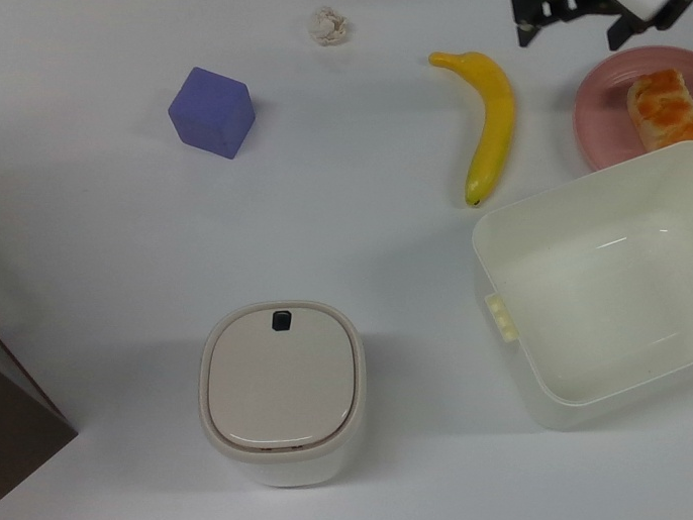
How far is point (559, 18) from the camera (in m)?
0.759
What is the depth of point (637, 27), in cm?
79.8
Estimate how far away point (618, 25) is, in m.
0.826
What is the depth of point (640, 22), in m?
0.781
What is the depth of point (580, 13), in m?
0.753
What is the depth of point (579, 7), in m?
0.747
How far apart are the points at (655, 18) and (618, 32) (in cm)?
3.8
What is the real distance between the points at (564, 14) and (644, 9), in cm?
13.3
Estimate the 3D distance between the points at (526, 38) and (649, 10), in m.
0.187
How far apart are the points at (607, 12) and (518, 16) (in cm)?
7.8
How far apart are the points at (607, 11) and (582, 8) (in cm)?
3.4
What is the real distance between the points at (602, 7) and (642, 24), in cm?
6.9
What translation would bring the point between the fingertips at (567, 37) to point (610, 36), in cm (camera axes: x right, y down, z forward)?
4.2, -0.4, 1.1
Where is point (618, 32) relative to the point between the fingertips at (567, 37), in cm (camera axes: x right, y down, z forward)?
4.7, -0.4, -0.5
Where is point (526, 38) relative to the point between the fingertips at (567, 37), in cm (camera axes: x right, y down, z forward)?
-4.0, 0.8, -3.0
